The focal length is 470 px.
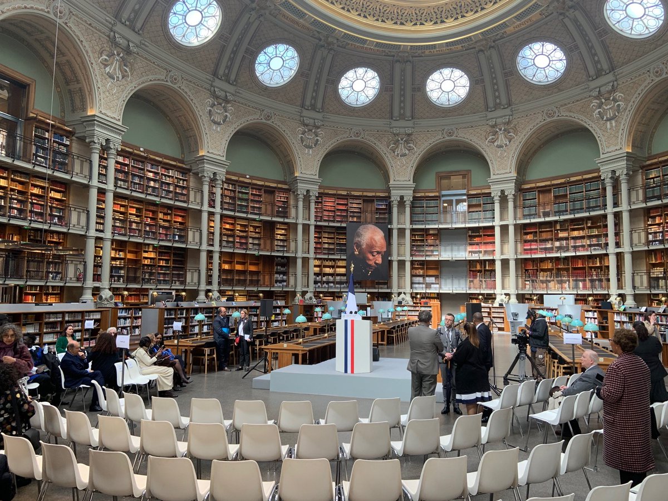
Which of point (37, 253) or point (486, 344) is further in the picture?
point (37, 253)

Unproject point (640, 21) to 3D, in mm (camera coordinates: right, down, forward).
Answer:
(10606, -7928, 16156)

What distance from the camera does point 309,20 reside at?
18156 millimetres

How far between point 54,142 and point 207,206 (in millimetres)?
5811

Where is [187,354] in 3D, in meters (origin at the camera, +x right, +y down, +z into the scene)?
(-3.20, 2.26, 10.17)

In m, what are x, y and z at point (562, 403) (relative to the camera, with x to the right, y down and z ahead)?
(2.33, 1.56, 4.76)

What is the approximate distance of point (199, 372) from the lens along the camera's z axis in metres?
10.2

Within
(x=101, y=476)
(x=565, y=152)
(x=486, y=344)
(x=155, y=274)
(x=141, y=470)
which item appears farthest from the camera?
(x=565, y=152)

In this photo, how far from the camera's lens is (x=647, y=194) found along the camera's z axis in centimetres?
1750

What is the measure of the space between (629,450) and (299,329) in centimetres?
1175

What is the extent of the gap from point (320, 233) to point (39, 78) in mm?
12692

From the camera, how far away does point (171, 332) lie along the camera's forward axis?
51.0ft

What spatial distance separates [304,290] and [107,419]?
1719cm

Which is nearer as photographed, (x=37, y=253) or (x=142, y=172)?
(x=37, y=253)

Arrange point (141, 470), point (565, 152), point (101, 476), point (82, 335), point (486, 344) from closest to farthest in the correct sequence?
point (101, 476) → point (141, 470) → point (486, 344) → point (82, 335) → point (565, 152)

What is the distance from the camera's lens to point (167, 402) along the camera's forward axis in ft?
15.1

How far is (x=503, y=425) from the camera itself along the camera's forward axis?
14.1ft

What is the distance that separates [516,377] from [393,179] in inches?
579

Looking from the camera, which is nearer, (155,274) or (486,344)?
(486,344)

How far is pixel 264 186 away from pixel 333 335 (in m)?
10.2

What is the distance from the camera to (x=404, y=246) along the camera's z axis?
22.9 m

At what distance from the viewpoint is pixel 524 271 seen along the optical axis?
21391 millimetres

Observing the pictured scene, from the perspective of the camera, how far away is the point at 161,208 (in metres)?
17.5
